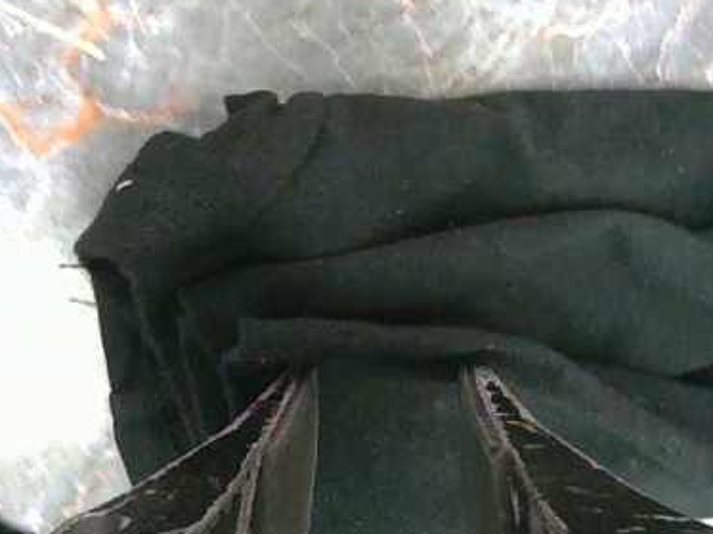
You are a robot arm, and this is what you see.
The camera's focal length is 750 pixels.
1. Tell me how far into the scene the surface at x=2, y=490 sits, measured from the camera. Roughly is fine.
Around 6 inches
2. Estimate the distance from the camera to the surface at x=501, y=316. Roughly is fine.
Around 6 inches
3. Please report the distance between the lens and the surface at x=666, y=98. Roughly is fine.
Around 7 inches
